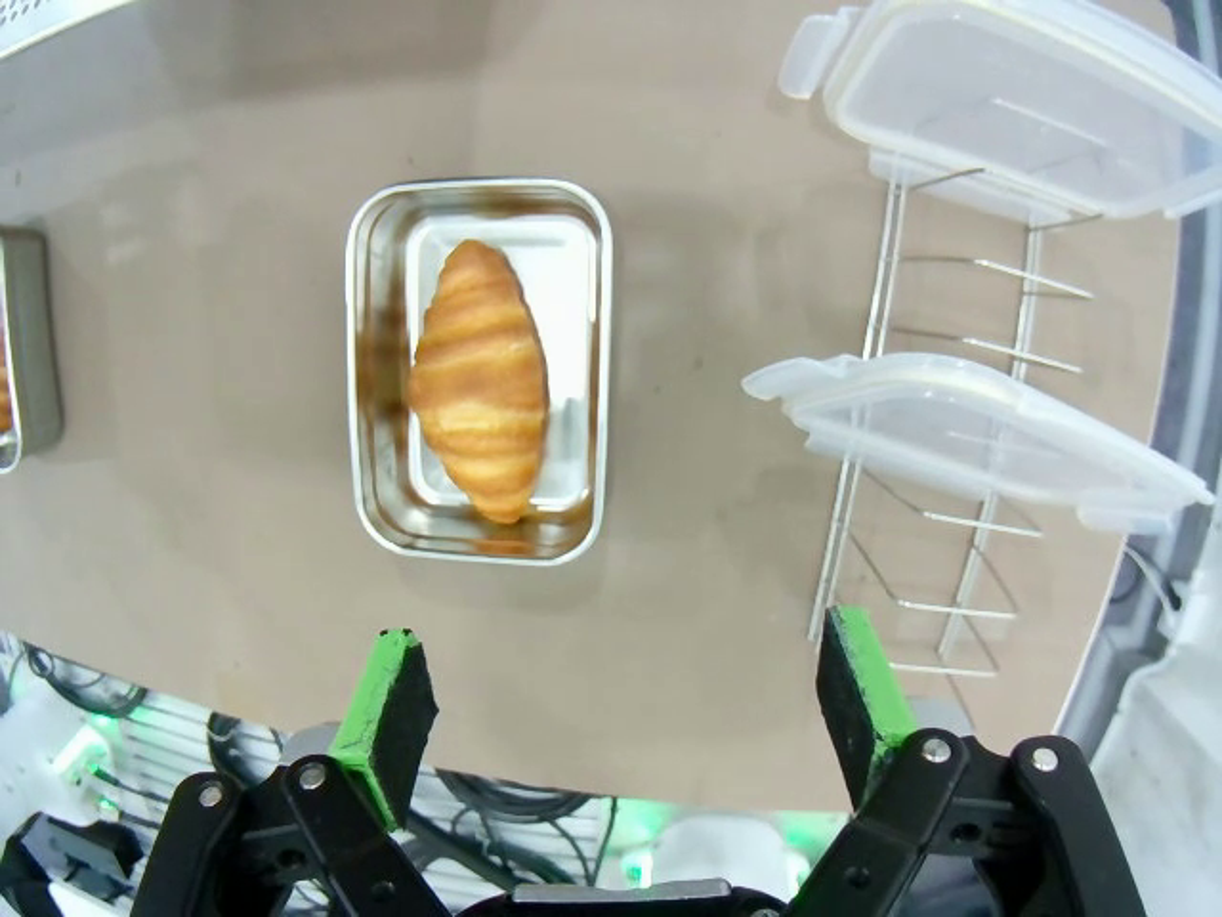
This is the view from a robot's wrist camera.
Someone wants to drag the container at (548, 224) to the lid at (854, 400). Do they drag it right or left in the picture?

Right.

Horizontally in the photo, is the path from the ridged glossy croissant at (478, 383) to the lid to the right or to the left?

Right.

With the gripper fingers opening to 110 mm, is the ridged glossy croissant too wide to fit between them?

No.

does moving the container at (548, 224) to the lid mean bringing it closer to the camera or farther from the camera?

Closer.

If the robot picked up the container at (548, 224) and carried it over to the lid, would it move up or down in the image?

Down.

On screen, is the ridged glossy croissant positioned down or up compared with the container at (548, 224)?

Down.

